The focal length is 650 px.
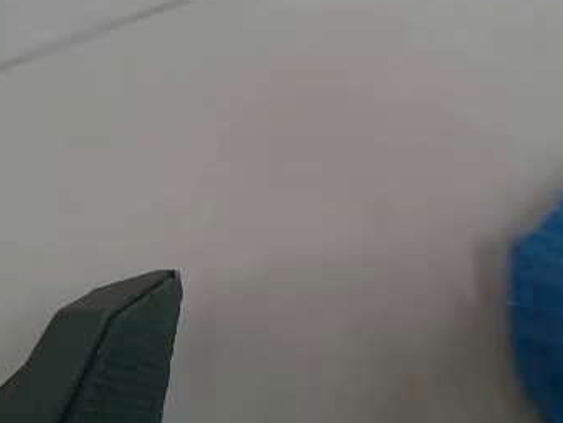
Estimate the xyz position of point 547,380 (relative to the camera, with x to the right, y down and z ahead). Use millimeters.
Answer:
(45, 29, 106)

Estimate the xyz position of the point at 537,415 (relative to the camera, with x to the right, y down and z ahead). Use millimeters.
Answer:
(43, 35, 106)

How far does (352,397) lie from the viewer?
10.3cm

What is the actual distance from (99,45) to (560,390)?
110 mm

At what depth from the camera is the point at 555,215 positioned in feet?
0.404

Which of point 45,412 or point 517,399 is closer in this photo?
point 45,412

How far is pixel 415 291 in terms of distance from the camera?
115 millimetres

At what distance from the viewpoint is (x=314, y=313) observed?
110 mm

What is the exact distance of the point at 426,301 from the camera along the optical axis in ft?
0.375

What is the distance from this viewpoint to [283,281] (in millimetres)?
112

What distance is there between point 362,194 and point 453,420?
0.146ft

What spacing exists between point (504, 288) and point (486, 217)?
0.049 feet

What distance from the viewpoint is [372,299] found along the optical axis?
0.113 m

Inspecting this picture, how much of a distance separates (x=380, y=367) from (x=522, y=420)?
0.084ft

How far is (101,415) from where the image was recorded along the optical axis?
2.75 inches

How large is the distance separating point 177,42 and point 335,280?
6.2cm

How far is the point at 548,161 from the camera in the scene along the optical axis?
0.129 metres

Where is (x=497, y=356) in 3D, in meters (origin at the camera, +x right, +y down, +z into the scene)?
(0.038, 0.025, 0.111)
